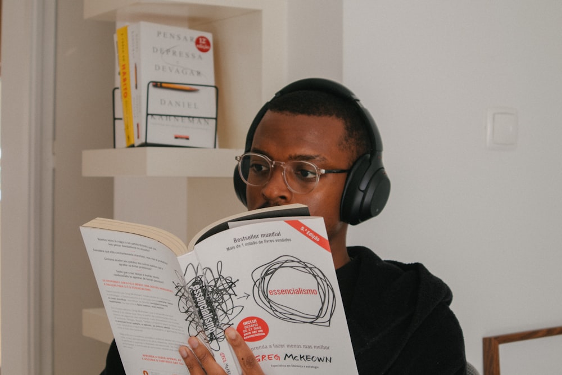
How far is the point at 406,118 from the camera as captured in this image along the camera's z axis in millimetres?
1292

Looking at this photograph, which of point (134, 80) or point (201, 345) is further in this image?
point (134, 80)

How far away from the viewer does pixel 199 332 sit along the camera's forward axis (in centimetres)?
82

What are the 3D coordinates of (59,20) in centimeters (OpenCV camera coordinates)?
(-78, -59, 207)

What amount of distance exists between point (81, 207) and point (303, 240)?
1613 millimetres

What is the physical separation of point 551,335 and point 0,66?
232 cm

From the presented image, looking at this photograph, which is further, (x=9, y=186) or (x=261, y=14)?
(x=9, y=186)

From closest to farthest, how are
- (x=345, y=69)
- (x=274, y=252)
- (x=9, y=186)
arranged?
1. (x=274, y=252)
2. (x=345, y=69)
3. (x=9, y=186)

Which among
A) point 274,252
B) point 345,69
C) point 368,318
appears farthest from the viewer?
point 345,69

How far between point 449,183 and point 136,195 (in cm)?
95

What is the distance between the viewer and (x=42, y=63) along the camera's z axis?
6.67ft

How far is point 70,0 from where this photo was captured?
6.88 feet

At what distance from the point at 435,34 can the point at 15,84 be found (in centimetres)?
143

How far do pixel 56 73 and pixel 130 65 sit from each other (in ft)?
2.84

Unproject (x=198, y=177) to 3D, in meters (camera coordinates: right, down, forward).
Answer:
(-0.22, -0.03, 1.57)

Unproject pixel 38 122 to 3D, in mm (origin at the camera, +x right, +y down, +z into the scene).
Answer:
(-832, -222, 2004)

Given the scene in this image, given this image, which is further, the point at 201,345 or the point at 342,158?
the point at 342,158

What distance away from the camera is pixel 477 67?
138 cm

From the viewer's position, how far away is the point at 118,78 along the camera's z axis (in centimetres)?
147

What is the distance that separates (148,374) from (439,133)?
2.69ft

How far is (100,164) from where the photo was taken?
4.64 ft

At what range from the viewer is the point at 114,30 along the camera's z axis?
225 cm

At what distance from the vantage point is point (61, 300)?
6.82 feet
